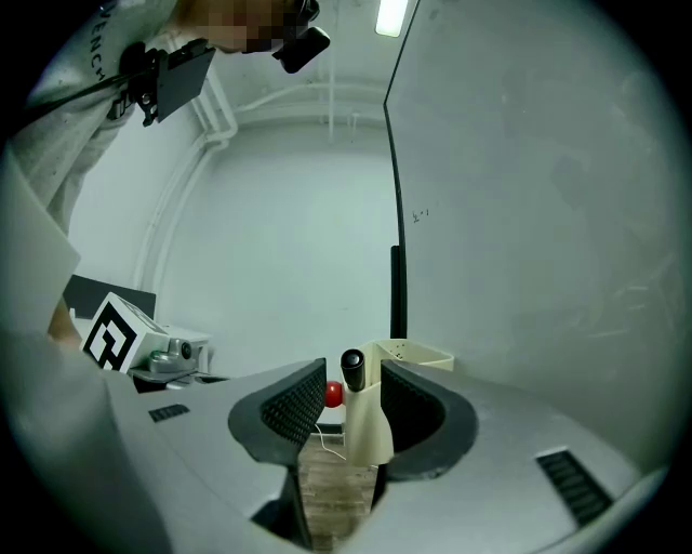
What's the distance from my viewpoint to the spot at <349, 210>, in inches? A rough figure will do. roughly 71 inches
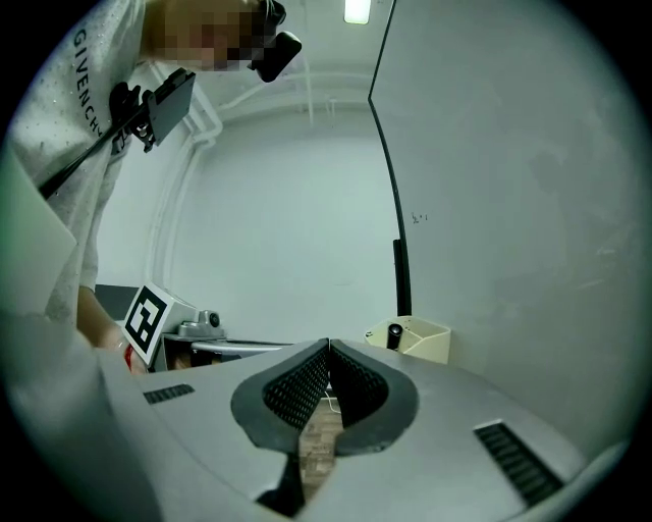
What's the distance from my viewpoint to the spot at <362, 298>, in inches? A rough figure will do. roughly 62 inches
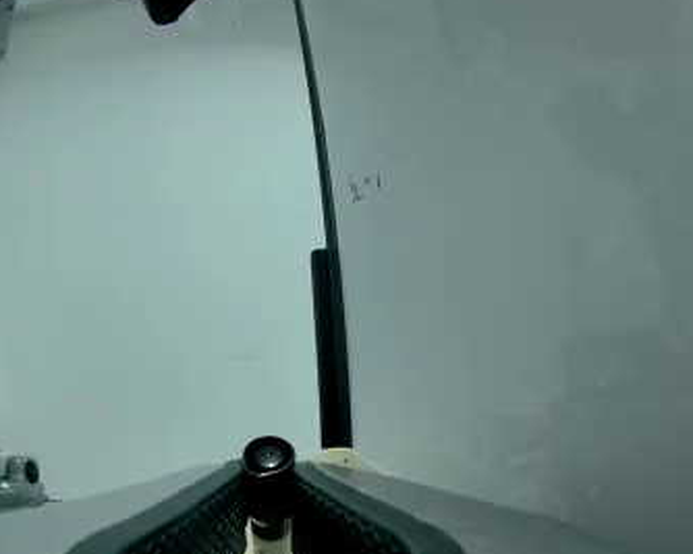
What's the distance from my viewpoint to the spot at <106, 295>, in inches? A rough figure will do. roughly 50 inches
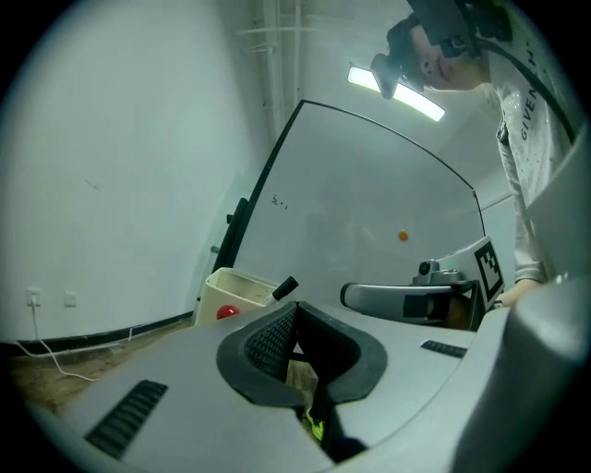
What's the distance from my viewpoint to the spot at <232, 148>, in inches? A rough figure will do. roughly 74 inches
